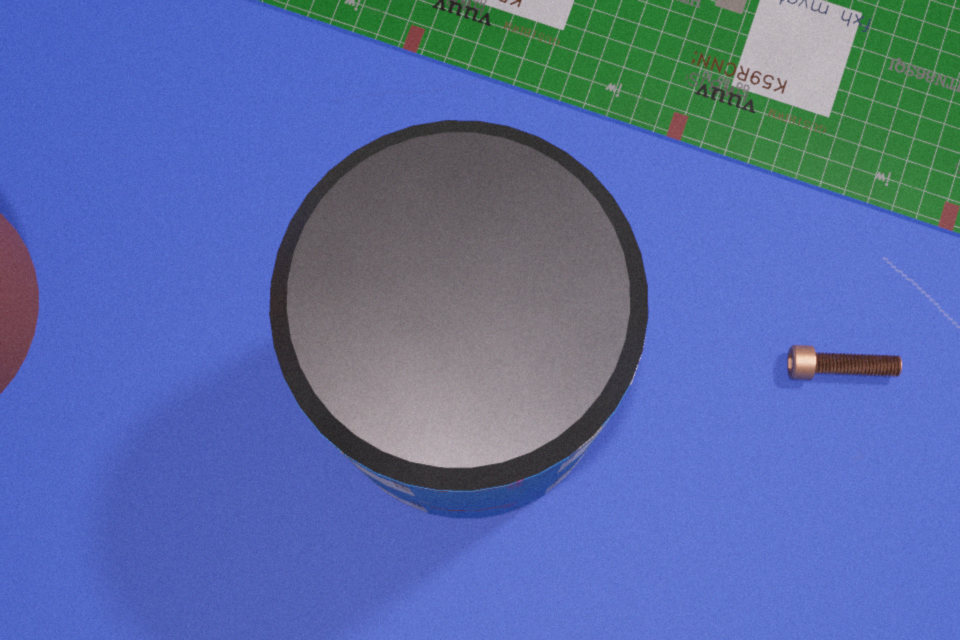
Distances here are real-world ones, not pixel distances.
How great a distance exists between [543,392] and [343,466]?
0.12 metres

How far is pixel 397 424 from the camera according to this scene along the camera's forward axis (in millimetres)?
251

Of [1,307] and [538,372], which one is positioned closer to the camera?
[538,372]

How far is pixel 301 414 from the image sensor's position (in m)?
0.36

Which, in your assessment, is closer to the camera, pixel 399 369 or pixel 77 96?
pixel 399 369

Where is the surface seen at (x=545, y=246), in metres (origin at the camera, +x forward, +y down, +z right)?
(0.257, -0.014, 0.013)

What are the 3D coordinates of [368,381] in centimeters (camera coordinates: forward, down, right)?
(25.2, 1.2, -2.1)

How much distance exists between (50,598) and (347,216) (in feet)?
0.52

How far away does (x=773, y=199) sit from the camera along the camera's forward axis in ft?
1.22

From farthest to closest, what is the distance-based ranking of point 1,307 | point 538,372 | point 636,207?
point 636,207 > point 1,307 > point 538,372

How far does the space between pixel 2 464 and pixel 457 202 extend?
0.17m

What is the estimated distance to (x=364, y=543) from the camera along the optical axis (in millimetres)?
355

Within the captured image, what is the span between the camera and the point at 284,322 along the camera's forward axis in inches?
10.06

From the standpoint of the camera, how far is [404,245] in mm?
257

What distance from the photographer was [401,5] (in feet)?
3.91

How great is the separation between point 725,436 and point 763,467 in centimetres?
1.3

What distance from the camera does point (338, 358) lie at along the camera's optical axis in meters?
0.25
